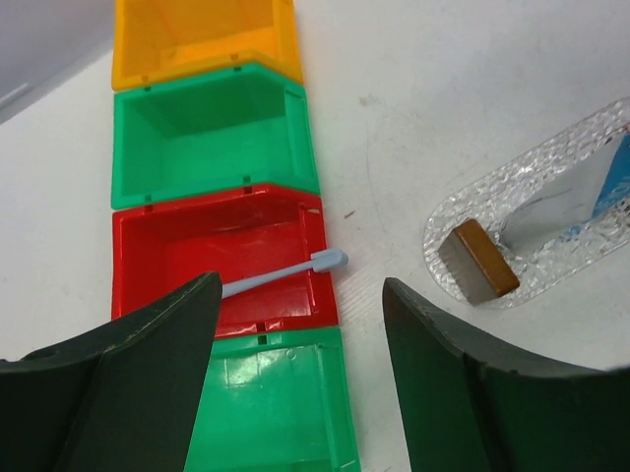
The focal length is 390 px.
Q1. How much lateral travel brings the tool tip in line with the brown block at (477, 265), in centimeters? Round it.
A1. 12 centimeters right

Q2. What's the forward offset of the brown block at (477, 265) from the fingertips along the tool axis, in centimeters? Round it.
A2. 8 centimeters

